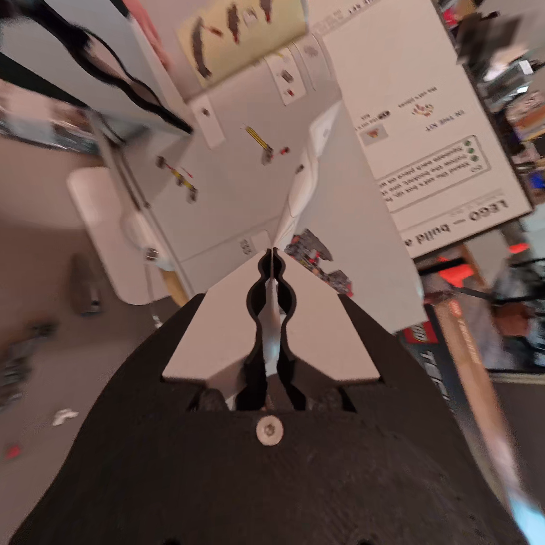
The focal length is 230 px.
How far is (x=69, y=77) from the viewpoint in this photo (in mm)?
140

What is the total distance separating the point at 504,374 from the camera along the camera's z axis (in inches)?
18.98

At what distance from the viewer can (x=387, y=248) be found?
18.9cm

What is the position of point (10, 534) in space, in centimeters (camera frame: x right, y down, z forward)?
(-26.6, 26.6, 23.3)

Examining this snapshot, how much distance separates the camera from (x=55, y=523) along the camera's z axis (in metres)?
0.04

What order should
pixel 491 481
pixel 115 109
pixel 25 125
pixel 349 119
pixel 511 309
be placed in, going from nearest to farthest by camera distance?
pixel 115 109
pixel 349 119
pixel 491 481
pixel 25 125
pixel 511 309

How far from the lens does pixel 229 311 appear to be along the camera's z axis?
0.280ft

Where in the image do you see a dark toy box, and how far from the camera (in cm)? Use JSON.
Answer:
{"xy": [436, 354], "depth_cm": 28.7}

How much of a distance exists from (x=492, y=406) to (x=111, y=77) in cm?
51.0

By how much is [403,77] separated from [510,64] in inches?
143.81

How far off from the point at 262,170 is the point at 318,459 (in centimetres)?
19.0

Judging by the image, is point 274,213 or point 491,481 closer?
point 274,213

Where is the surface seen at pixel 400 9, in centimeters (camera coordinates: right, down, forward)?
(10.3, -21.0, 18.3)

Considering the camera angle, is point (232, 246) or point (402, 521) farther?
point (232, 246)

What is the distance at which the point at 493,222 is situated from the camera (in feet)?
0.58

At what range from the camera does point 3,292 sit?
275mm

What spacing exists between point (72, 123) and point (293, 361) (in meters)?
0.47

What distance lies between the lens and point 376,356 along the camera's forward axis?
0.07m
